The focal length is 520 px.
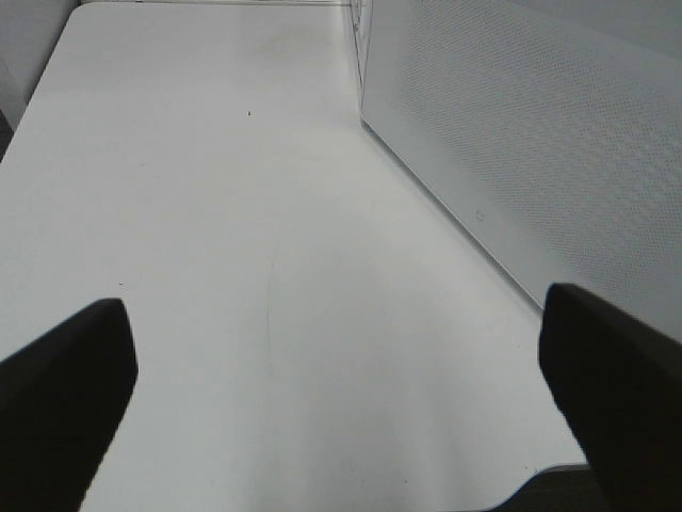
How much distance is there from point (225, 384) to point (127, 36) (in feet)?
1.53

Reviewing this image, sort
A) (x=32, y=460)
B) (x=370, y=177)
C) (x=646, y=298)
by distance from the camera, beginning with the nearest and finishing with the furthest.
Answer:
(x=32, y=460) < (x=646, y=298) < (x=370, y=177)

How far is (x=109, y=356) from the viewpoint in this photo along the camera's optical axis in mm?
109

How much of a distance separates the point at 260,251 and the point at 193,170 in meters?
0.12

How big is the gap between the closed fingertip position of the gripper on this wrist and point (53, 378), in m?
0.06

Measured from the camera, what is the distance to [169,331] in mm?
385

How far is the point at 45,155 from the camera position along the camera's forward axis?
49.7 centimetres

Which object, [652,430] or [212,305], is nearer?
[652,430]

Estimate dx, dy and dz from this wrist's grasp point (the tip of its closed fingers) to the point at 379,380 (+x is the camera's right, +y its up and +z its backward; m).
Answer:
(0.029, -0.071, -0.247)

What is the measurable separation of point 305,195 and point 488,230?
0.538 feet

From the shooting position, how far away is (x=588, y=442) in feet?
0.35

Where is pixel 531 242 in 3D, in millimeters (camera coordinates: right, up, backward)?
(139, -7, -383)

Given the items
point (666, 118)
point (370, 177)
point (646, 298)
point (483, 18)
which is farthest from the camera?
point (370, 177)

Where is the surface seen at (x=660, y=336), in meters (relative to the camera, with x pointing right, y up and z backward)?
(0.057, -0.019, -0.095)

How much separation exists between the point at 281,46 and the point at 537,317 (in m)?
0.43

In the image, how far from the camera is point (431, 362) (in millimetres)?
379

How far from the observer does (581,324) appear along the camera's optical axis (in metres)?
0.11

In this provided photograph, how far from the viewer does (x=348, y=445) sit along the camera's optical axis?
339 mm

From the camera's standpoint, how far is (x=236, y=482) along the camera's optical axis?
322 mm

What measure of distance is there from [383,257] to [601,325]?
1.109 feet

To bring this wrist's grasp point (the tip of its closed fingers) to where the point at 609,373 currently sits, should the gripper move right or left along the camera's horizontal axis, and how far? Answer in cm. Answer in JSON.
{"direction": "right", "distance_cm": 5.0}

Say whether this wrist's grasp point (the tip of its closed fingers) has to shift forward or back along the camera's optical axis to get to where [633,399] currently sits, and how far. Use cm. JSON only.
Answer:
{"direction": "back", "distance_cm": 2.9}

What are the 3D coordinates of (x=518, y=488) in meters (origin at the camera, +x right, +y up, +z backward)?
(0.110, -0.157, -0.327)

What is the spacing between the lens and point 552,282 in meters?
0.38

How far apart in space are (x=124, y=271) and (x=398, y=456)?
0.25 metres

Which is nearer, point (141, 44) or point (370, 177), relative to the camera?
point (370, 177)
